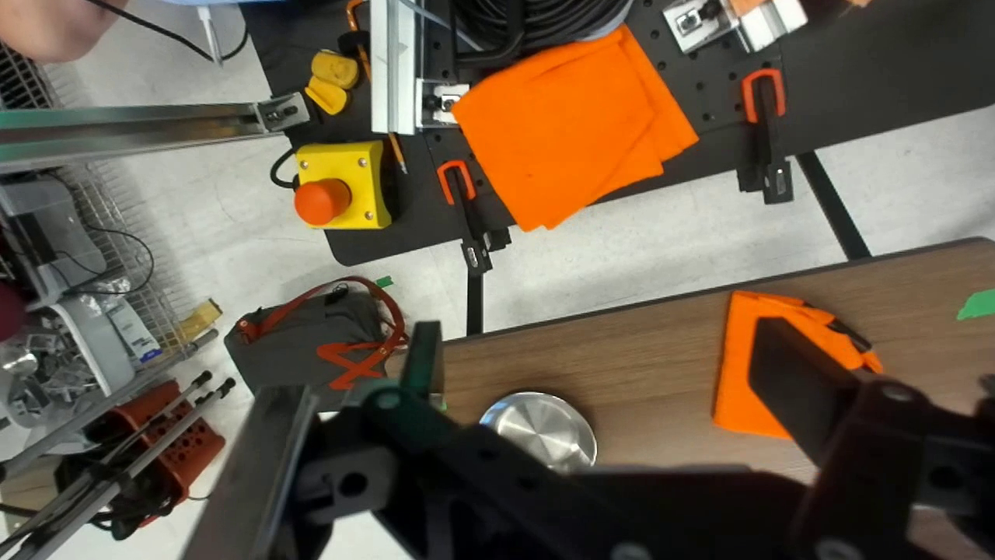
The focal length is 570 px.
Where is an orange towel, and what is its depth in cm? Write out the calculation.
Pixel: (571, 121)
Edge pixels: (484, 170), (662, 81)
Apparent span = sqrt((662 - 484)**2 + (170 - 81)**2) = 199 px
Physical span ~ 17.0 cm
Distance from the camera = focal length * physical span / apparent span = 570 * 17.0 / 199 = 48.7 cm
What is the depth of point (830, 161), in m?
1.203
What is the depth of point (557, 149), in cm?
50.6
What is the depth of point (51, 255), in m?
1.356
